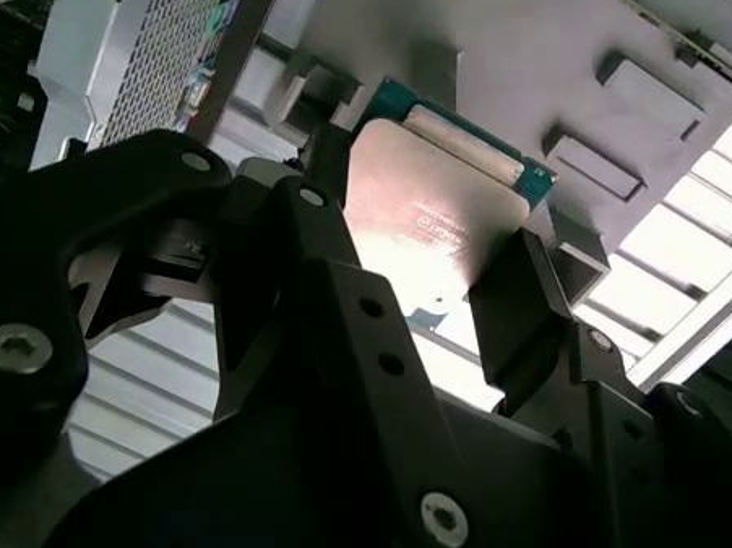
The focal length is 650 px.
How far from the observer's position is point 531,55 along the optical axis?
0.328 metres

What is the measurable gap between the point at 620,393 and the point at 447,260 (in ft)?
0.186

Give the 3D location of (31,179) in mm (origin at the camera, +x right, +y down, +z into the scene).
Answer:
(-45, -13, 86)

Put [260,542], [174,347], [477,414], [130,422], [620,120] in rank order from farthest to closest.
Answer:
1. [130,422]
2. [174,347]
3. [620,120]
4. [477,414]
5. [260,542]

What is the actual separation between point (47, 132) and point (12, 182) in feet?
0.494

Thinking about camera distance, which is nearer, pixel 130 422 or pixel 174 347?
pixel 174 347

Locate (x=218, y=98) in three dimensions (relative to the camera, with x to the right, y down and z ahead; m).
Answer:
(-0.080, -0.095, 0.346)

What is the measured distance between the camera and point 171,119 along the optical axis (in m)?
0.314

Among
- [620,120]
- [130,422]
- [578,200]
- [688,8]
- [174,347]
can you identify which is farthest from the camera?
[130,422]

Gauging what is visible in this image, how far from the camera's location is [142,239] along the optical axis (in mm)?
97

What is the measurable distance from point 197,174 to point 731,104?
0.321 m

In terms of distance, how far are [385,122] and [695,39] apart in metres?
0.255

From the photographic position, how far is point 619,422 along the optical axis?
0.092 meters

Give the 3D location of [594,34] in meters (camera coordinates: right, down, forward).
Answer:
(0.116, -0.121, 0.319)

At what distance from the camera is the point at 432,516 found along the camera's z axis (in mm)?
63

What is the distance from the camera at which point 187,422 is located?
20.00 inches

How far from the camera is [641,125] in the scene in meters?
0.339

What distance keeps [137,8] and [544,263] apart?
14.3 centimetres

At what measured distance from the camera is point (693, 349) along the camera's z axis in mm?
422

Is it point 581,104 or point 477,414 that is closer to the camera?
point 477,414

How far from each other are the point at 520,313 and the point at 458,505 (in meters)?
0.076

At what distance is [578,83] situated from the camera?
332 millimetres

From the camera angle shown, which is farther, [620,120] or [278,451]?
[620,120]
